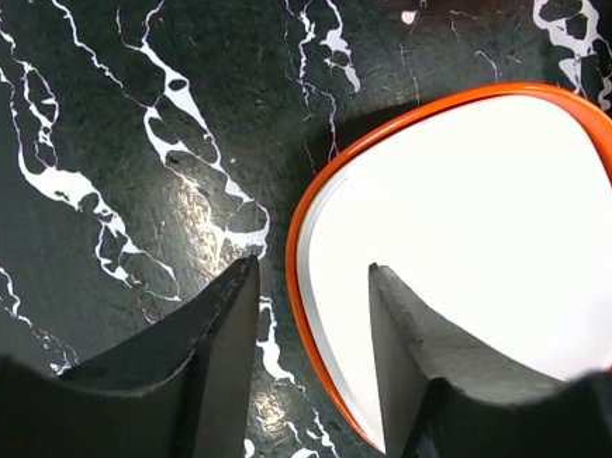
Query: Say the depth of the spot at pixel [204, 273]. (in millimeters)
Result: 236 mm
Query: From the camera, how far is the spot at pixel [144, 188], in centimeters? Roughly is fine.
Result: 23 cm
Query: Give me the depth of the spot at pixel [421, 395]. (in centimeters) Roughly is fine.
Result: 7 cm
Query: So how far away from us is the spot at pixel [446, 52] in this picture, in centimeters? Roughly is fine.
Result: 22 cm
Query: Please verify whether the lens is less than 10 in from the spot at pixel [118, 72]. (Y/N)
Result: Y
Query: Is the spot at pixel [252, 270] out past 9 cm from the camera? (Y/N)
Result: Y
